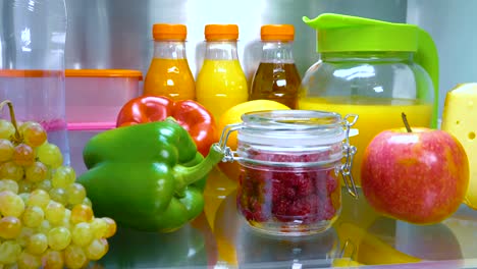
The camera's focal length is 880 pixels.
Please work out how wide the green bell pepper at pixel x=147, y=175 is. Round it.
8 cm

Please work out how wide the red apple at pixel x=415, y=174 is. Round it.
8 cm

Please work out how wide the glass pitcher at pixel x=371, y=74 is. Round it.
14 cm

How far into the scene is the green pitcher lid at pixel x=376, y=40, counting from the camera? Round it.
77 cm

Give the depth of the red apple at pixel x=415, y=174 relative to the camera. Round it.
68 cm

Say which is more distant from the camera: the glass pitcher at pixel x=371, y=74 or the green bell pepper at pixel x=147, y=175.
the glass pitcher

